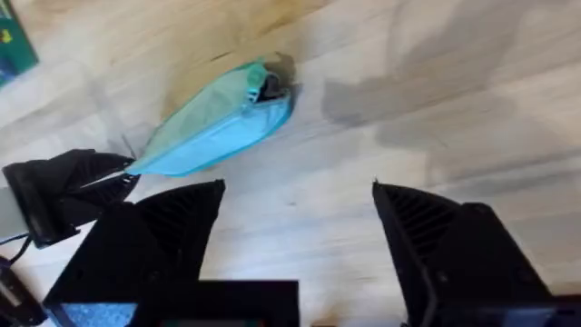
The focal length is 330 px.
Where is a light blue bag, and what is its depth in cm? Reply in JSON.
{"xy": [239, 109], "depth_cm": 33.0}
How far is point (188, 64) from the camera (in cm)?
43.4
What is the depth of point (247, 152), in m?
0.446
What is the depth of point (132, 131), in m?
0.501
